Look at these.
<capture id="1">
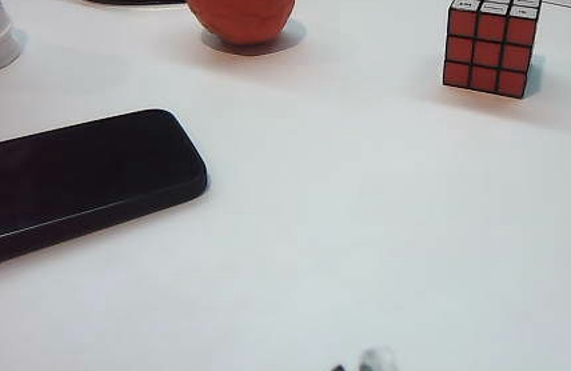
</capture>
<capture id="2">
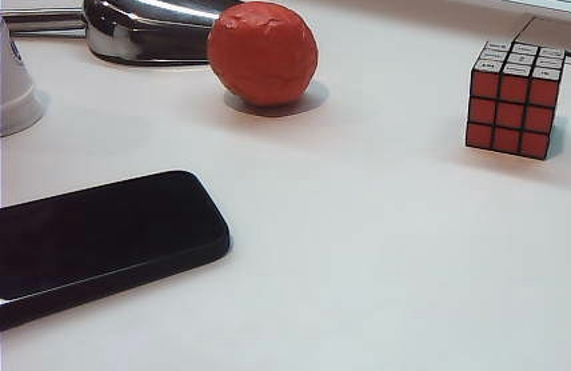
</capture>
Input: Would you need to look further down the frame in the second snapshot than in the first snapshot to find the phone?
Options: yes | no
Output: yes
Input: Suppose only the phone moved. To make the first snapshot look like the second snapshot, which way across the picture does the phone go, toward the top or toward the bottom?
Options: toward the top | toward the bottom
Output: toward the bottom
